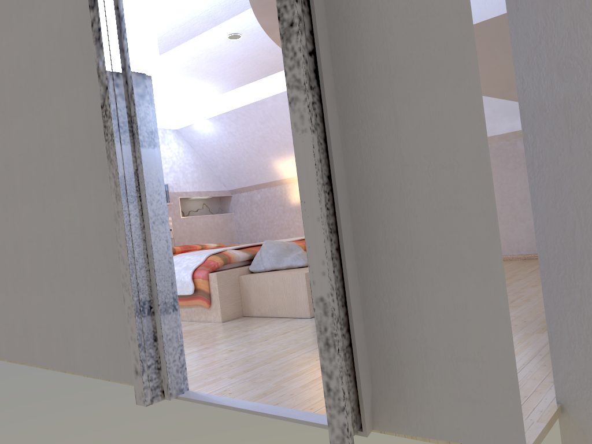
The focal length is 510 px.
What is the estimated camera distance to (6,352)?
3289 mm

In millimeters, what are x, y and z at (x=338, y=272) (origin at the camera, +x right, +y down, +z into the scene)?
(125, 147, 1504)

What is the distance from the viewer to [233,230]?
7.96m

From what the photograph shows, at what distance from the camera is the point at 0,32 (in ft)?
9.84

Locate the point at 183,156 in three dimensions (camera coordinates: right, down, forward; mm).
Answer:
(-1613, -941, 7353)

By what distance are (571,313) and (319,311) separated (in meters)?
0.73

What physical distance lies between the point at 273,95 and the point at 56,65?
370cm

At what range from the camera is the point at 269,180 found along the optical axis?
7.36 meters

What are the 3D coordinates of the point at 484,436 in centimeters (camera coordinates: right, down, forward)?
(48, 55, 131)

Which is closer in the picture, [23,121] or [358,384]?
[358,384]

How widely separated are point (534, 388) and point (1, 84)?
318 cm

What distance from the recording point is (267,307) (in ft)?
12.0

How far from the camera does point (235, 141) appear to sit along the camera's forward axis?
7006mm

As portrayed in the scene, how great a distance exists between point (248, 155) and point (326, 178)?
5717mm

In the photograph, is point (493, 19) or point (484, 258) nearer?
point (484, 258)

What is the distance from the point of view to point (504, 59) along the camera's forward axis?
4.66 metres

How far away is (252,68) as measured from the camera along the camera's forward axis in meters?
5.56

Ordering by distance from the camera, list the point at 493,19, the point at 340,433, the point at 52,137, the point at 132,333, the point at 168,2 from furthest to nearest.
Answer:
the point at 493,19, the point at 168,2, the point at 52,137, the point at 132,333, the point at 340,433

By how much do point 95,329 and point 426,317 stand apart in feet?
5.86

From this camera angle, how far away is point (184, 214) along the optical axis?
294 inches

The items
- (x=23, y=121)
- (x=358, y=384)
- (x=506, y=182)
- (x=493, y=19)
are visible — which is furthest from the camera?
(x=506, y=182)

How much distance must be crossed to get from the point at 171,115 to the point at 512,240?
466cm

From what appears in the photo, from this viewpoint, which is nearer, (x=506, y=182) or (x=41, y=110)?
(x=41, y=110)
